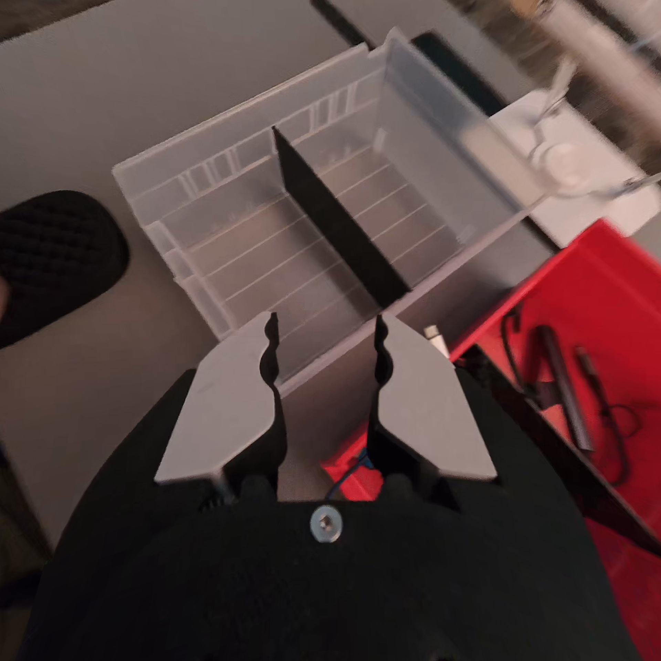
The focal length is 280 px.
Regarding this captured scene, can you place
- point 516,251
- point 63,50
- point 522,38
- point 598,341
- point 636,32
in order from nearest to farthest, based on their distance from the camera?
1. point 636,32
2. point 598,341
3. point 516,251
4. point 63,50
5. point 522,38

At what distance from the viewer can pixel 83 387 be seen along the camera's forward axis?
0.267m

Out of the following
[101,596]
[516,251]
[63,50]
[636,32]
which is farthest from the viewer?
[63,50]

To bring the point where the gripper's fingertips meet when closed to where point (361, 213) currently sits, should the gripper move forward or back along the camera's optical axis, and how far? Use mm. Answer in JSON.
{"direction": "forward", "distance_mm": 183}

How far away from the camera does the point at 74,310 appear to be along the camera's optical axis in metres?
0.283

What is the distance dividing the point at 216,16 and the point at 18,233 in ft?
1.270

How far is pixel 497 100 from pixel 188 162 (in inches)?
16.37

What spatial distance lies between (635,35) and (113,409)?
524 millimetres

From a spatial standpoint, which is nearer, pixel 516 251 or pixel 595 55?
pixel 595 55

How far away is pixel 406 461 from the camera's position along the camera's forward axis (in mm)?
67

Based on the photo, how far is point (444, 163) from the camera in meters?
0.297

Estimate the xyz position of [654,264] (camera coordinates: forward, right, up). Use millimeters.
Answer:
(210, 246, 50)

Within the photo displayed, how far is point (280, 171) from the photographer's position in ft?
0.988

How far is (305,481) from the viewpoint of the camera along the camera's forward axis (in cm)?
25.9

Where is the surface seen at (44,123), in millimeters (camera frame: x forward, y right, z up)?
(329, -340, 246)

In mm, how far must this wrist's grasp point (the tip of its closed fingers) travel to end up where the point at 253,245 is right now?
206

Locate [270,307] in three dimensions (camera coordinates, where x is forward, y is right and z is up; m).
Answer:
(0.296, -0.064, 0.025)

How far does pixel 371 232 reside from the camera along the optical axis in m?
0.322

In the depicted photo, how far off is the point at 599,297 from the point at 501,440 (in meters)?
0.282

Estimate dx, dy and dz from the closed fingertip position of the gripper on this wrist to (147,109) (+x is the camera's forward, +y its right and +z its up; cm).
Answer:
(19.8, -22.5, 26.6)

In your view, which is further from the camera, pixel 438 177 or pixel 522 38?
pixel 522 38

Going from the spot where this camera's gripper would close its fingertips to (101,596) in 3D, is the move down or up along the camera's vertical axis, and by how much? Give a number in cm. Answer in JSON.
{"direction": "down", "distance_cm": 4.8}

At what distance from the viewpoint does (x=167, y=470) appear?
0.063 meters

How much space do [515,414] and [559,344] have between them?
0.131 metres

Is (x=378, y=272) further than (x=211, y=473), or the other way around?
(x=378, y=272)

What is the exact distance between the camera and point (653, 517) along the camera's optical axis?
0.212 m

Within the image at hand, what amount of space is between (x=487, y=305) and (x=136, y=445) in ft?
1.093
